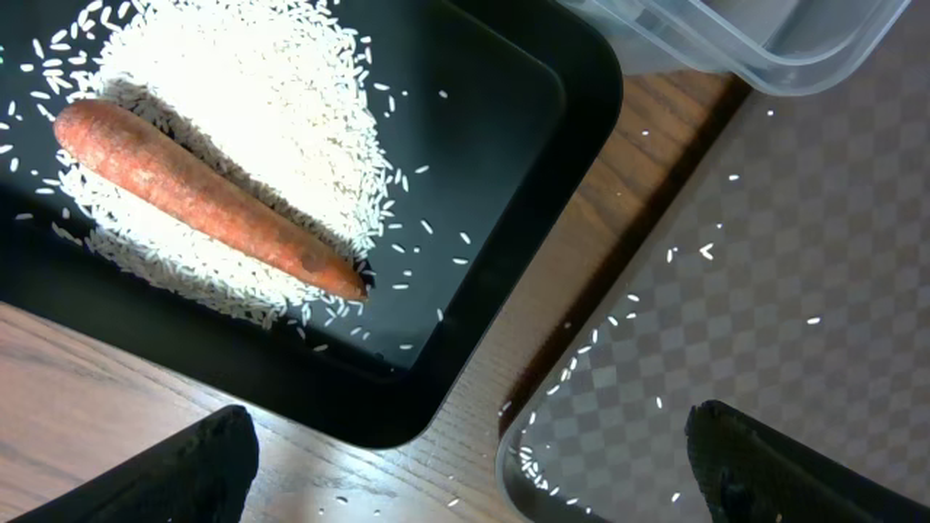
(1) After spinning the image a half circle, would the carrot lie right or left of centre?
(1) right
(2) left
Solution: 1
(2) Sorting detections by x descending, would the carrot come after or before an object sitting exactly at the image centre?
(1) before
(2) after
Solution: 2
